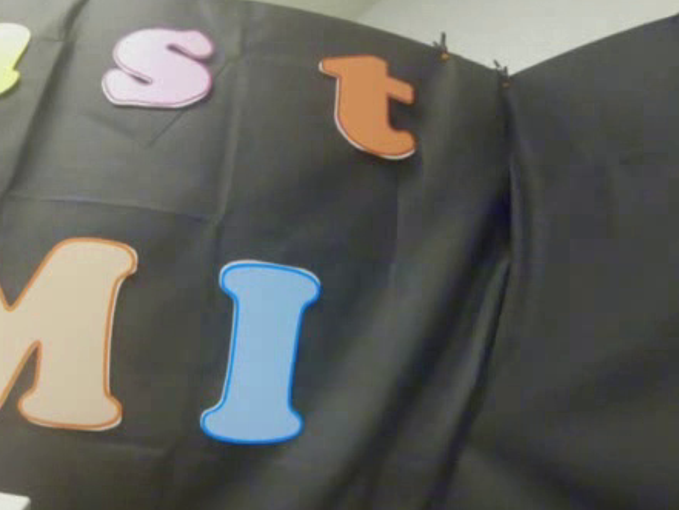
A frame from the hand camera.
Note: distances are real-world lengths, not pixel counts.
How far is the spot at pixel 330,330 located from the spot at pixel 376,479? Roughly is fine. About 32 cm apart.
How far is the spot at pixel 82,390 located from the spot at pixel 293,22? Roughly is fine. About 94 cm apart.
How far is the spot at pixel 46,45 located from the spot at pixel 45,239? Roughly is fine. About 46 cm apart.
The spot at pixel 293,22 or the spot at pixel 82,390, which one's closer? The spot at pixel 82,390.
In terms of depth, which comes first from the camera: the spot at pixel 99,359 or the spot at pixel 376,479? The spot at pixel 99,359 is closest.
